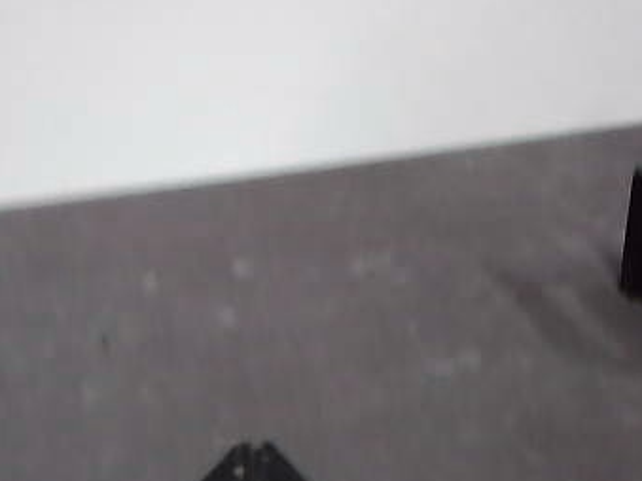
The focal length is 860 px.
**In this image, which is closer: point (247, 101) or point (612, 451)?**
Point (612, 451)

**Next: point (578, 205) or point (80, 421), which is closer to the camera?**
Point (80, 421)

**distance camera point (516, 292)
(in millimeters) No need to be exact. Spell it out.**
Five hundred forty millimetres

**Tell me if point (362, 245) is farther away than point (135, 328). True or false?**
True

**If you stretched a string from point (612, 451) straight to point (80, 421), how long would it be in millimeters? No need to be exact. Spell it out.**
Two hundred fifty-nine millimetres

